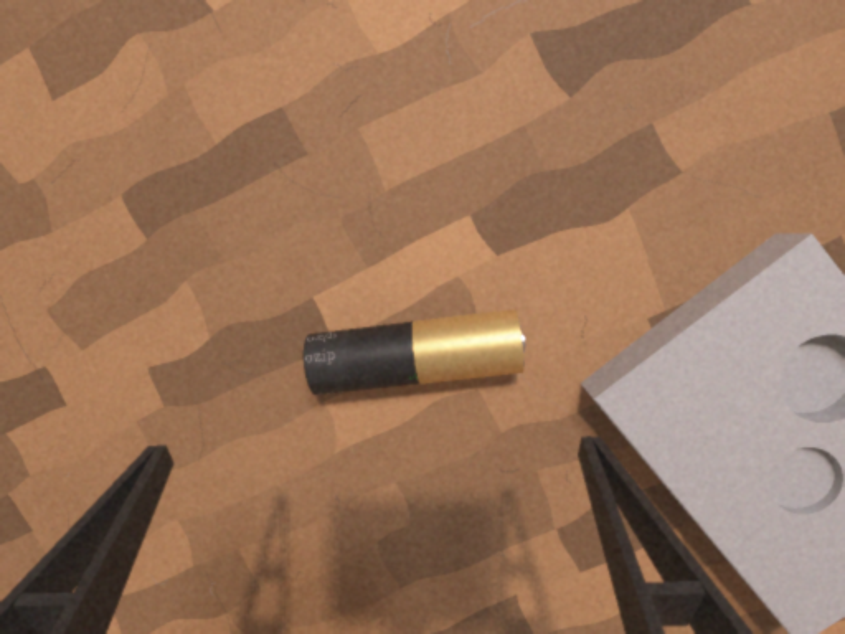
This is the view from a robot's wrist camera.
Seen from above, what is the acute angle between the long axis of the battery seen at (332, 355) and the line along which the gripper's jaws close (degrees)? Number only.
6
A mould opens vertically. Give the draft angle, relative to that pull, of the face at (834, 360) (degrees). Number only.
90
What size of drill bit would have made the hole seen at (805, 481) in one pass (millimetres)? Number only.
22
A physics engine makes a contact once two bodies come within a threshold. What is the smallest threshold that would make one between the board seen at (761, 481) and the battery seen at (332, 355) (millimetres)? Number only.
22
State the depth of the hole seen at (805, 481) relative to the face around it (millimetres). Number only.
4
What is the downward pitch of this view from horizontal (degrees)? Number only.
80
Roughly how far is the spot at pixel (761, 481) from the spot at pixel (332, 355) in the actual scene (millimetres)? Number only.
141
